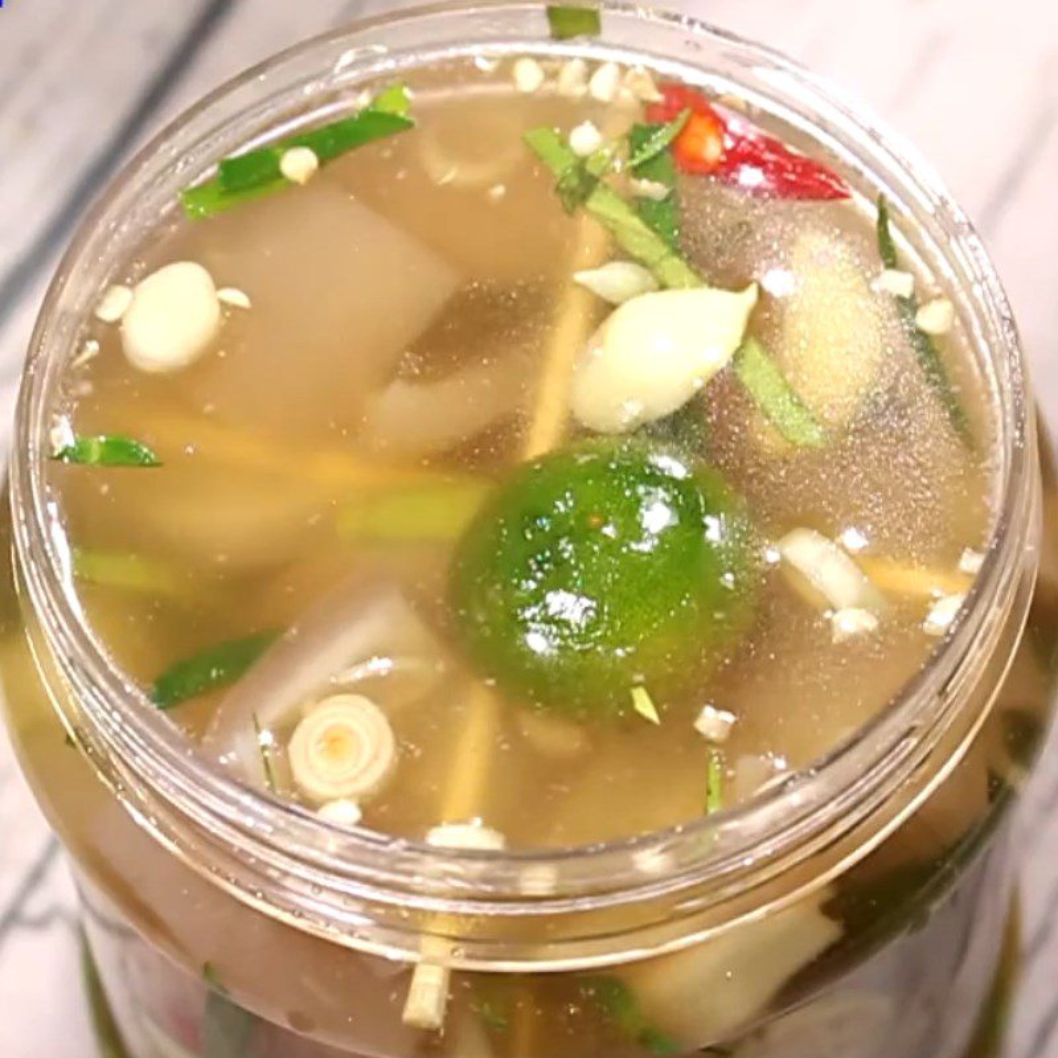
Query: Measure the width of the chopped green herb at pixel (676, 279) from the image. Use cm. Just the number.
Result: 0.3
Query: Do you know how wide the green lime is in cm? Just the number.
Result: 2.8
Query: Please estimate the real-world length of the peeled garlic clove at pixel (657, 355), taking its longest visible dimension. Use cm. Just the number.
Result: 2.1
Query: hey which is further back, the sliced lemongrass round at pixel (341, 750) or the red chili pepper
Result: red chili pepper
